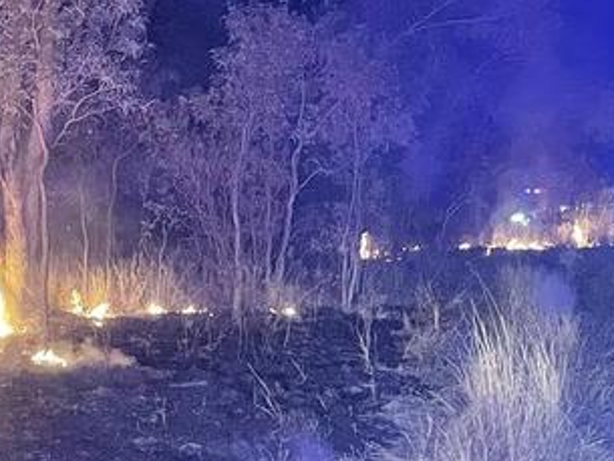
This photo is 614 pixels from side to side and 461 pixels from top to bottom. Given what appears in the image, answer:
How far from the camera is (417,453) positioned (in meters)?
9.21

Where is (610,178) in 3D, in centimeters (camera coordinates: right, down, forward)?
(782, -133, 3942)

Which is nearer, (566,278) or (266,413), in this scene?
(266,413)

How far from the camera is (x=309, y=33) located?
1988cm

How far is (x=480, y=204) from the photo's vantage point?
113 feet

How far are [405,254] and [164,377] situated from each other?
1492 centimetres

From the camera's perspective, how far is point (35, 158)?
1759cm

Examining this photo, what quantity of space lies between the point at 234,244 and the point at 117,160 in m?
2.68

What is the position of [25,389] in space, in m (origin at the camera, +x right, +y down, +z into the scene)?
(-2.54, 1.43, 13.25)

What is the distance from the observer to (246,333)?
1744 centimetres

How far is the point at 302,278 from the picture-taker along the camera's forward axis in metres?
22.0

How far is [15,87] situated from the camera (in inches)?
661

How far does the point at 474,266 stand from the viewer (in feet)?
86.2

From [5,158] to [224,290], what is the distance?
3965 millimetres

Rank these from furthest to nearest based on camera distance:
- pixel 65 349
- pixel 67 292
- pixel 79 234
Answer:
pixel 79 234
pixel 67 292
pixel 65 349

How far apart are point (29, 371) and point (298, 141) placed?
23.0 feet

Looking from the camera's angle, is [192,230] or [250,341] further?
[192,230]

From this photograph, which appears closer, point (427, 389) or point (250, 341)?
point (427, 389)

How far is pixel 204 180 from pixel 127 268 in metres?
1.63

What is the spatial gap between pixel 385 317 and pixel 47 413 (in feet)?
25.4

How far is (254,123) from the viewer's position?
20.1 meters

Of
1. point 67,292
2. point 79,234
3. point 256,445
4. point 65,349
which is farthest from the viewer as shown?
point 79,234

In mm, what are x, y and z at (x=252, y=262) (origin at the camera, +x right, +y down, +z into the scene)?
(-762, 451, 20899)
